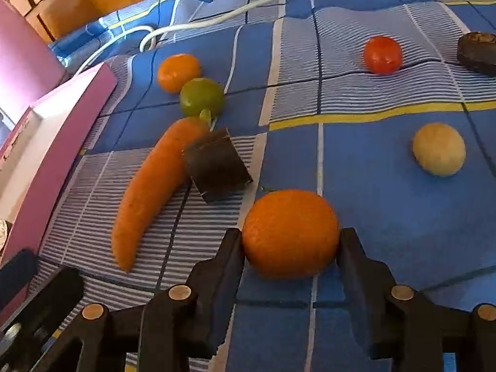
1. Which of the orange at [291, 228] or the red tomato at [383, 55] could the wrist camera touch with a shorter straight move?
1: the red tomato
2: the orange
2
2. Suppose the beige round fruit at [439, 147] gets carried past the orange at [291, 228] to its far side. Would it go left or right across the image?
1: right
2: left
2
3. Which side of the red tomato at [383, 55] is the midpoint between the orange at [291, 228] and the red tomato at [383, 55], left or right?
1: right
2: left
2
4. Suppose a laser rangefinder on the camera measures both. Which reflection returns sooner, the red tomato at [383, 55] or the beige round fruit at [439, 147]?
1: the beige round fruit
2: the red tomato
1
